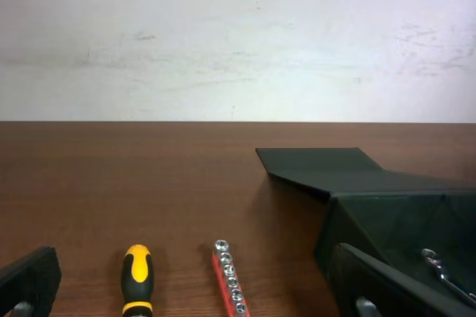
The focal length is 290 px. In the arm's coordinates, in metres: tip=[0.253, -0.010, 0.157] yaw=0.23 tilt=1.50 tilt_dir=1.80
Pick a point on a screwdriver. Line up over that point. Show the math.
Screwdriver: at (137, 276)
Going straight down, the gripper lands: below the picture
Gap right in the picture ≈ -0.044 m
Gap up in the picture ≈ 0.100 m
Picture right, in the arm's axes = (cos(yaw), sin(yaw)) = (cos(0.23), sin(0.23)) = (0.974, 0.228)
Picture up, in the arm's axes = (-sin(yaw), cos(yaw)) = (-0.228, 0.974)
Move = gap right · picture right + gap up · picture up = -0.044 · (0.974, 0.228) + 0.100 · (-0.228, 0.974) = (-0.066, 0.087) m
Target = tip + move = (0.253, -0.010) + (-0.066, 0.087) = (0.187, 0.077) m
Distance to move = √((-0.066)² + 0.087²) = 0.109 m
Lined up already (within 0.02 m)? 0.109 ≥ 0.02, so no
